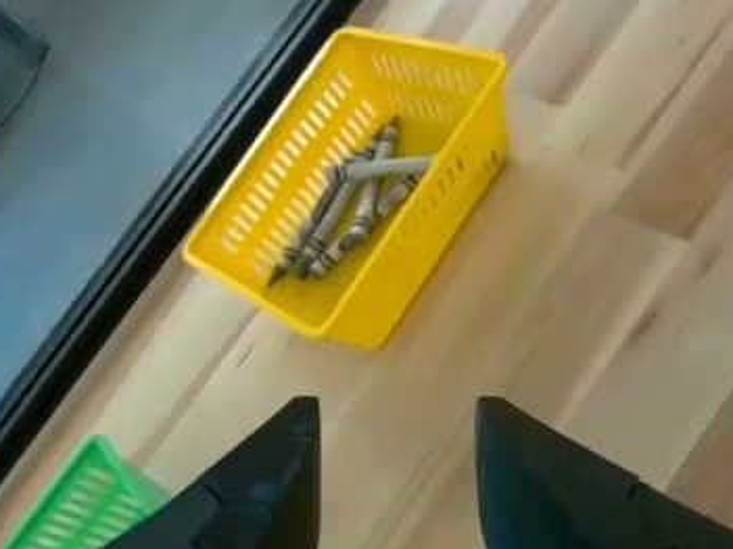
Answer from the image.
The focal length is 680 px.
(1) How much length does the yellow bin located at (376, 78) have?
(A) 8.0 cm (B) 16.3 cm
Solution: B
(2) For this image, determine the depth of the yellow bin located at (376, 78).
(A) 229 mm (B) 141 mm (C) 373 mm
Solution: C
